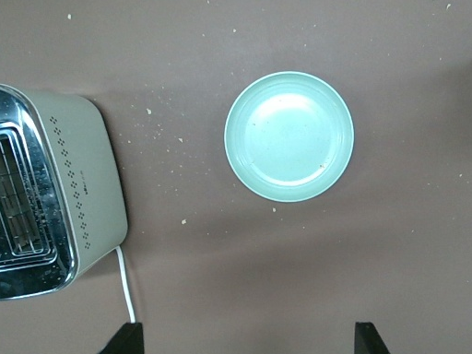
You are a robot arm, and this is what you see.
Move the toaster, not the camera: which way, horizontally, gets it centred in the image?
right
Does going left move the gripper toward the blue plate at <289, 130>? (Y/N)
N
